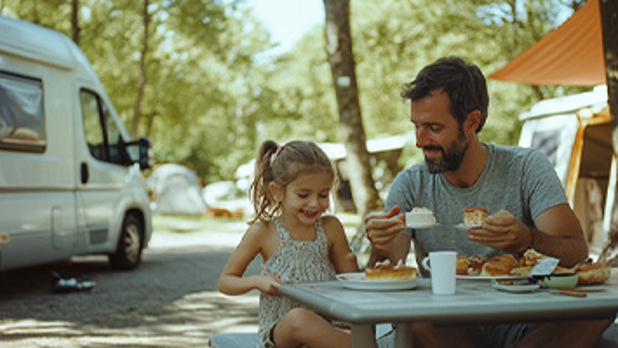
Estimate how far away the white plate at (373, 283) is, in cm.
247.1
